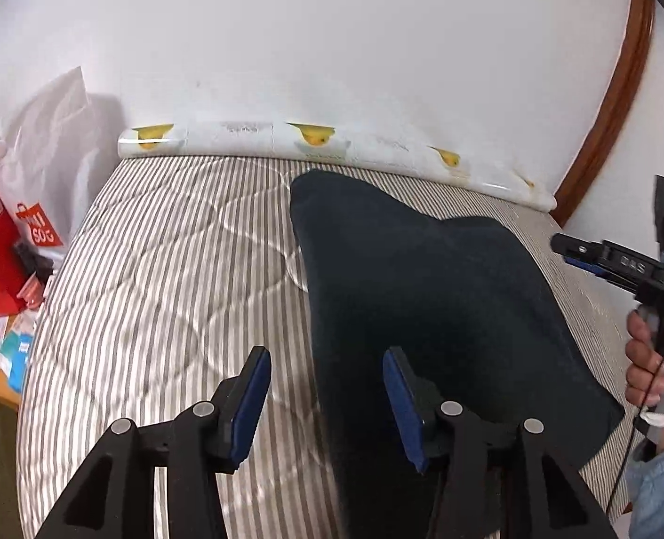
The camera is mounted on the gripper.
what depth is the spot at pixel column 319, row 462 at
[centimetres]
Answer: 15.9 cm
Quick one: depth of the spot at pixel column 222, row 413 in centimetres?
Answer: 7.2 cm
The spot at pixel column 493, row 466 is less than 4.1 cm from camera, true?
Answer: no
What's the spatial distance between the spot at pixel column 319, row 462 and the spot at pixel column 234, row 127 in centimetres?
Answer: 40.8 cm
